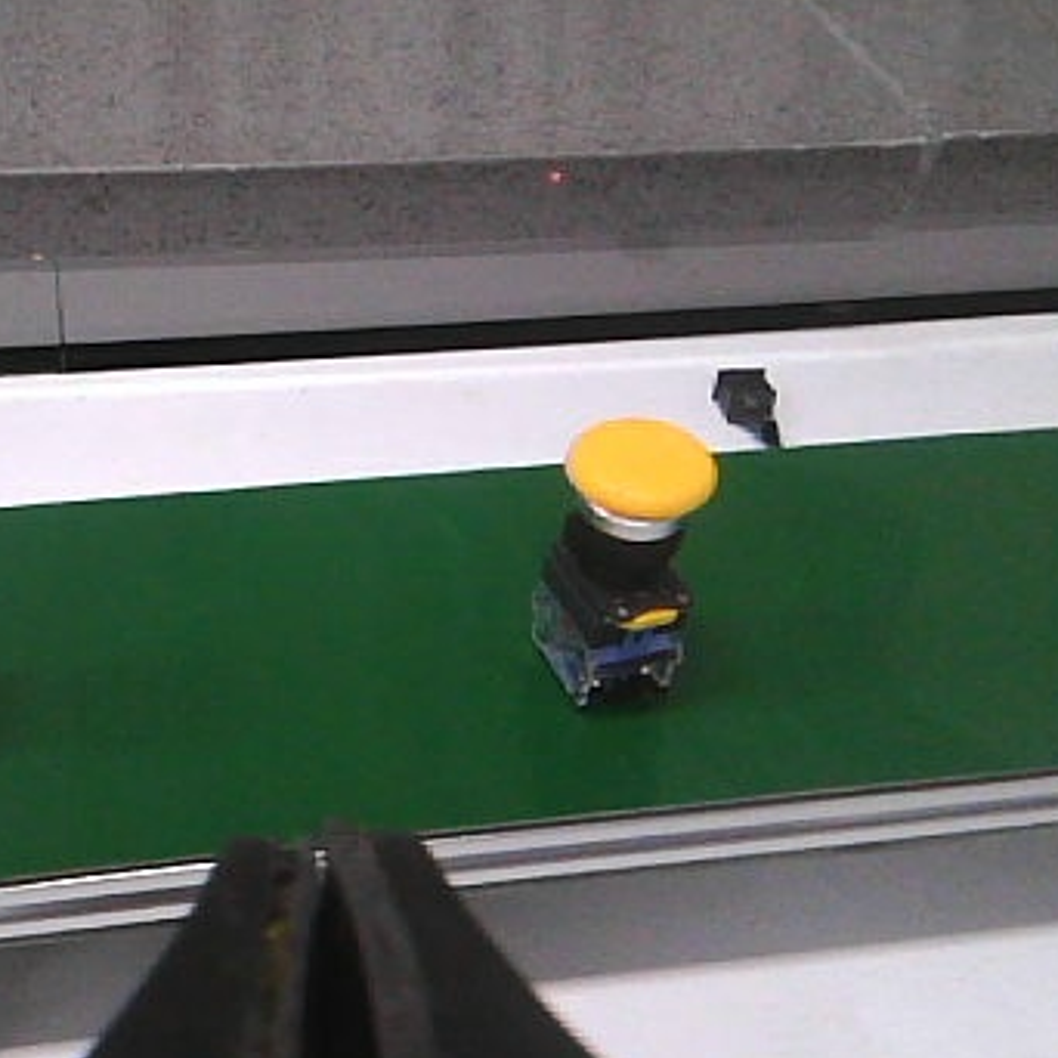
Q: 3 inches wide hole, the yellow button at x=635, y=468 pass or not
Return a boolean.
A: true
